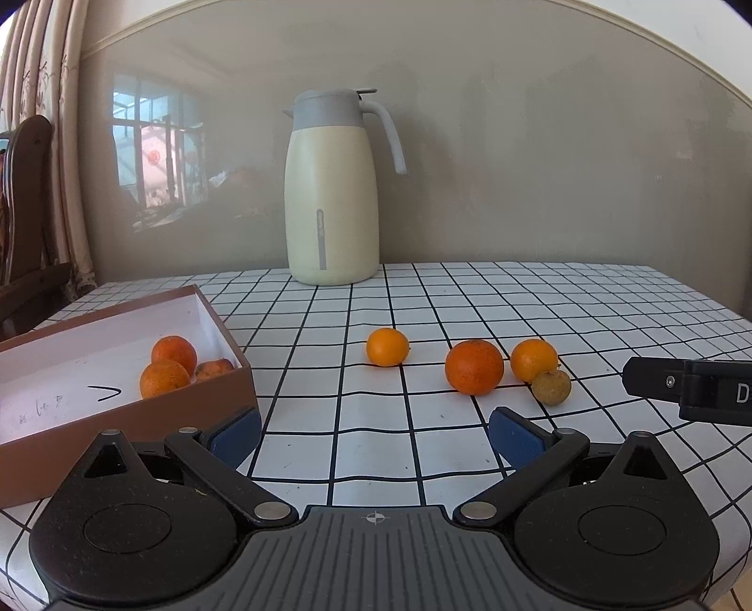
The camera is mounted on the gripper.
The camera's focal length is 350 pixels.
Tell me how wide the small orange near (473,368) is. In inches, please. 1.6in or so.
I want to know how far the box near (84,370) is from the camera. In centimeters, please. It's about 26.0cm away.
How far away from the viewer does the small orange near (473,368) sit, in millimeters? Depth: 227mm.
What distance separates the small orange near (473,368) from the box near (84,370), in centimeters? I'd say 35.8cm.
